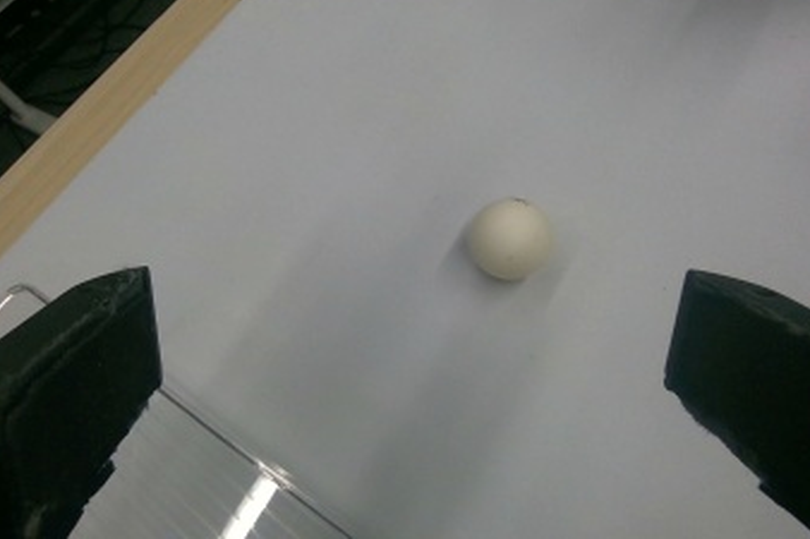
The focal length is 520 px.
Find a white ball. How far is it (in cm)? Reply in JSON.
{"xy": [509, 240], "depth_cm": 24.3}
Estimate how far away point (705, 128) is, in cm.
29.1
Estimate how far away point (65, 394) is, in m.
0.062
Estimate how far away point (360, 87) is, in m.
0.362
